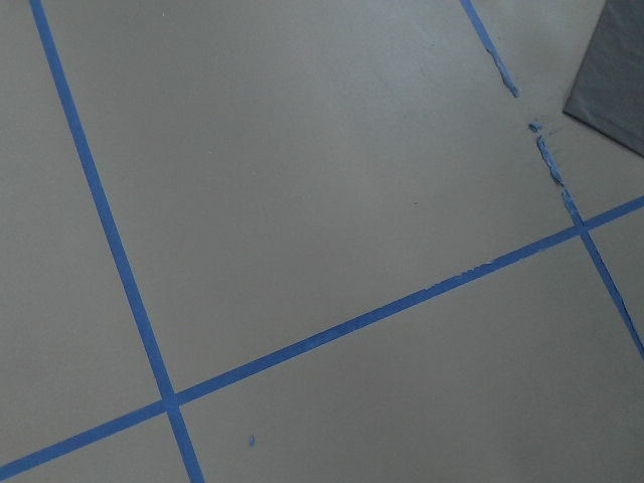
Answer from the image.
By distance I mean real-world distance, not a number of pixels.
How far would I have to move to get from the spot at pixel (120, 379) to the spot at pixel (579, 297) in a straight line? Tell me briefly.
Straight line: 0.411 metres.
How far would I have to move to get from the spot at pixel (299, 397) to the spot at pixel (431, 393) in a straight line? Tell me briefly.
Straight line: 0.113 metres.
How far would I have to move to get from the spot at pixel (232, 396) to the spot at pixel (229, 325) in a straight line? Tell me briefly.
Straight line: 0.058 metres.
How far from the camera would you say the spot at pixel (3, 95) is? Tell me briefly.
Depth: 0.410 metres.
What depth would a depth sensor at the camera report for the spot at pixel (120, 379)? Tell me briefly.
Looks like 0.375 metres.
